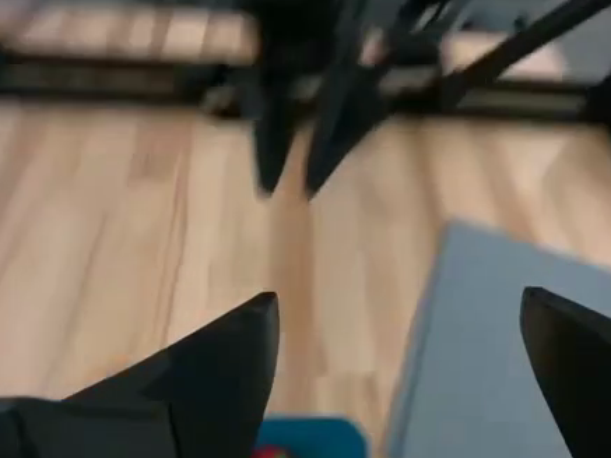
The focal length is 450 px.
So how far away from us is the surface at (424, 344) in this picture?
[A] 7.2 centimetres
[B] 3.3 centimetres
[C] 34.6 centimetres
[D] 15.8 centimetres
C
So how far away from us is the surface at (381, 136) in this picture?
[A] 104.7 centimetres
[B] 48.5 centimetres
B
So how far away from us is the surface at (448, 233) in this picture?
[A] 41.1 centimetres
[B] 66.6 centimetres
A
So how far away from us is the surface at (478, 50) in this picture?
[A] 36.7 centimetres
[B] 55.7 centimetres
B
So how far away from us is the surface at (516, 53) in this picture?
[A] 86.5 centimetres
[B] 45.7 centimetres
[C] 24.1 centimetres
B
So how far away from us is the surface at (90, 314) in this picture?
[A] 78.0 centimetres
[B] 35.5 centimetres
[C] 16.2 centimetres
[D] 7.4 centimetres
B
